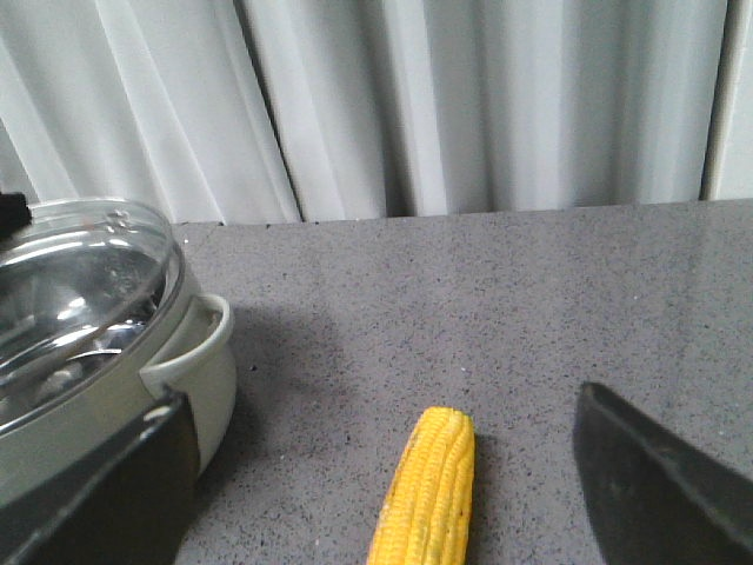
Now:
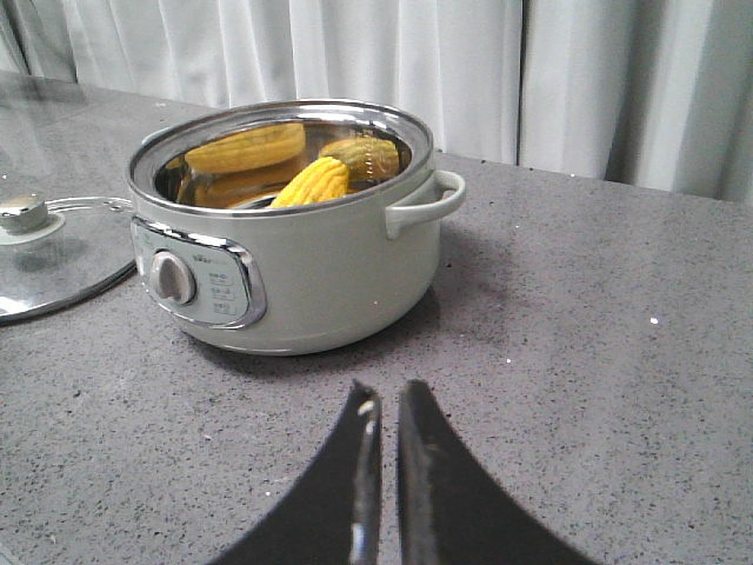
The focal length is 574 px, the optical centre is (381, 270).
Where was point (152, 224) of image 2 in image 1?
out of view
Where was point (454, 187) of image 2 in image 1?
[220, 311]
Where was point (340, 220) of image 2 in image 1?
[83, 412]
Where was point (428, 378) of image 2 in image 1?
[254, 530]
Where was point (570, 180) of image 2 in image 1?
[356, 226]
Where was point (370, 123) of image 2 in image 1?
[106, 243]
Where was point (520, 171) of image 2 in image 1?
[307, 228]
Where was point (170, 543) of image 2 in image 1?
out of view
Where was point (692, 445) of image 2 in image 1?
[526, 508]
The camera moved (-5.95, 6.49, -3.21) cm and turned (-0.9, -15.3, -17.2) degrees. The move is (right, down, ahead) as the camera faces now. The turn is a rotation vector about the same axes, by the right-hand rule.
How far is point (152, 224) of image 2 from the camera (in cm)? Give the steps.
In image 1: out of view, so can't triangulate
Depth by eye ≈ 38.9 cm
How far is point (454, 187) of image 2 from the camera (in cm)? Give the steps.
In image 1: (220, 311)
Lens distortion: small
Without the rotation = (220, 311) rotated by (0.9, 15.3, 17.2) degrees = (372, 275)
Disparity in y = 275 - 187 = 88 px
Pixels from centre = 275 - 270 = 5 px
Depth = (focal length · move down - pixels from centre · move ahead) / disparity = (574 · 6.49 - 5 · (-3.21)) / 88 = (3725.26 - (-16.05)) / 88 = 3741.31 / 88 = 42.5 cm
